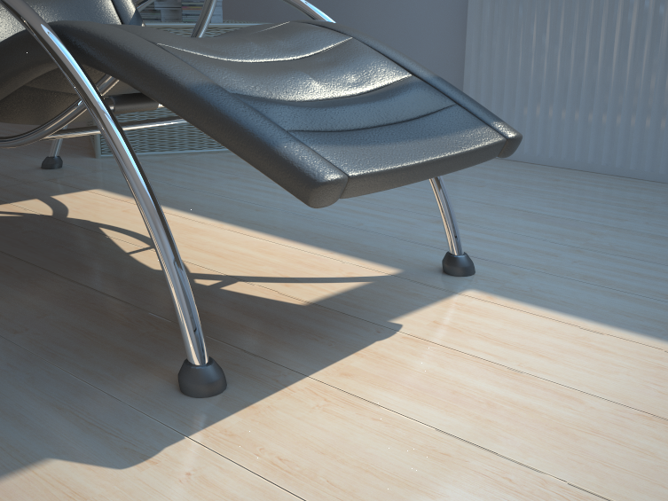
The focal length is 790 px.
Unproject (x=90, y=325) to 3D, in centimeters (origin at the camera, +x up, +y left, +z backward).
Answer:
(-14, 46, -147)

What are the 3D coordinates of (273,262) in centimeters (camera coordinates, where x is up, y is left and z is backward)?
(-3, 14, -185)

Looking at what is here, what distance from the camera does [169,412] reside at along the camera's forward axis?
3.84ft

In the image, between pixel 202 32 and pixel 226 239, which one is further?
pixel 202 32

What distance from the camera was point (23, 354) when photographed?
1.35 meters

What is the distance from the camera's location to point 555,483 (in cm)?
101

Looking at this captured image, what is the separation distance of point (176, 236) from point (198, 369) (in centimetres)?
88

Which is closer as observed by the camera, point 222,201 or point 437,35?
point 222,201

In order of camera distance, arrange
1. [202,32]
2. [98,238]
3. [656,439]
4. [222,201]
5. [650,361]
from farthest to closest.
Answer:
[222,201], [202,32], [98,238], [650,361], [656,439]

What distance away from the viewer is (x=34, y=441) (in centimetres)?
109

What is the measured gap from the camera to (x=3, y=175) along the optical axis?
2726 millimetres

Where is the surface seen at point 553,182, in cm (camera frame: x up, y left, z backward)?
(24, -77, -274)

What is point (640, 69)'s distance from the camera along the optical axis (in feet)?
8.91

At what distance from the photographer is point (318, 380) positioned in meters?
1.27

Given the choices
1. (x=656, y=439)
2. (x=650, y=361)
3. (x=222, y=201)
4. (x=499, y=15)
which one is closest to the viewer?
(x=656, y=439)

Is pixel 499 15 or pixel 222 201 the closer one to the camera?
pixel 222 201

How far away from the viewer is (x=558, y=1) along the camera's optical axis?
112 inches

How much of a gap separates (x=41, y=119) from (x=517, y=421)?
52.2 inches

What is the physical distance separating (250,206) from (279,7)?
1.88 meters

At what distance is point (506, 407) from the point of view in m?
1.20

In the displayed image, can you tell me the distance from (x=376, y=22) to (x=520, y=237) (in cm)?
179

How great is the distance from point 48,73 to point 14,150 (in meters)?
1.78

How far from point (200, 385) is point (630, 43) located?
7.09 ft
